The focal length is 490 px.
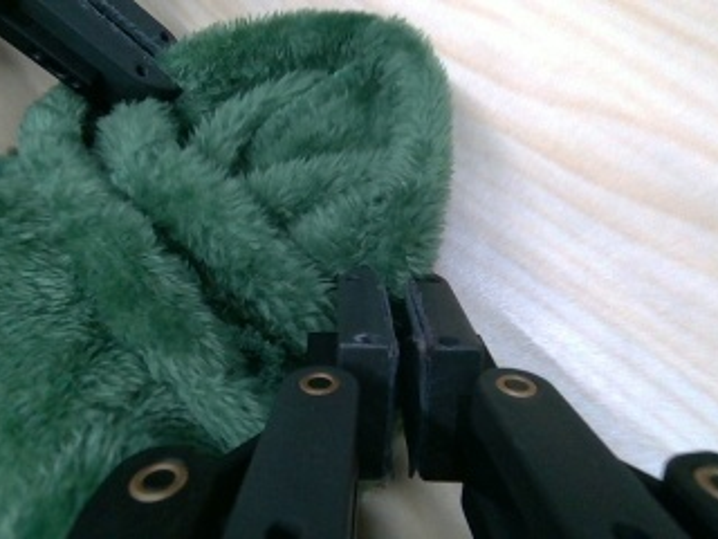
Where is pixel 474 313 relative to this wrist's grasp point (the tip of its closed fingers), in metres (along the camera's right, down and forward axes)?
(0.024, 0.005, 0.011)

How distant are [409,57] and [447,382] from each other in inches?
2.88

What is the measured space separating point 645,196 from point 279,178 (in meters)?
0.096

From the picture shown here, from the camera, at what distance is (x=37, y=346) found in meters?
0.082

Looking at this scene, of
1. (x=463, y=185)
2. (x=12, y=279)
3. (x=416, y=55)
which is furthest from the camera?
(x=463, y=185)

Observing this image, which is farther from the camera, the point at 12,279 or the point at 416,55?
the point at 416,55

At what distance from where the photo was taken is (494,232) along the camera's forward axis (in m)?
0.131

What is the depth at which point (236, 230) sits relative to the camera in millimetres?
92

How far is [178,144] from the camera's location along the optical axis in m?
0.130

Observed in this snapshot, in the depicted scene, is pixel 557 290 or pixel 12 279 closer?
pixel 12 279

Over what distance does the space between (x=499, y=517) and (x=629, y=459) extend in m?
0.060

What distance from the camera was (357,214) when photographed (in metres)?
0.097

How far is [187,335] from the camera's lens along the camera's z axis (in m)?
0.087

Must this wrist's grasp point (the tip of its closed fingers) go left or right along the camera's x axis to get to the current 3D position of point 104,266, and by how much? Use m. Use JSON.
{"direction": "left", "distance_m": 0.052}

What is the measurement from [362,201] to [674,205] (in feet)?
0.287

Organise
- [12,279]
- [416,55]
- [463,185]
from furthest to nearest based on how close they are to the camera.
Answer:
1. [463,185]
2. [416,55]
3. [12,279]

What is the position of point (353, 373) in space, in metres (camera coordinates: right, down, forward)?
(-0.001, 0.016, 0.073)

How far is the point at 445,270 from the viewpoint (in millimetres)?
129

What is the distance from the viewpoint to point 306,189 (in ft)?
0.353

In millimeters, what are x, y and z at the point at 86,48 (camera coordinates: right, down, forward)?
(-70, -57, 122)

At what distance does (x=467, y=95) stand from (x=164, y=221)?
9.8 cm

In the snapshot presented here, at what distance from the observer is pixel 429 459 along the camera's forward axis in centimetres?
7.6

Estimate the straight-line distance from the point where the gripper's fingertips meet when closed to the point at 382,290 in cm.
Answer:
2.5

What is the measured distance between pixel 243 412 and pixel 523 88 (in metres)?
0.122

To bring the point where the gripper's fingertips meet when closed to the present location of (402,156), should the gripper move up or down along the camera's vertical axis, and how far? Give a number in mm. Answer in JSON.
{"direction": "up", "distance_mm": 29}

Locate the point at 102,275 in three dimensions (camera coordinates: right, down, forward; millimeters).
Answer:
(-47, 1, 88)

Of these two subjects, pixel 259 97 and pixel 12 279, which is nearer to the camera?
pixel 12 279
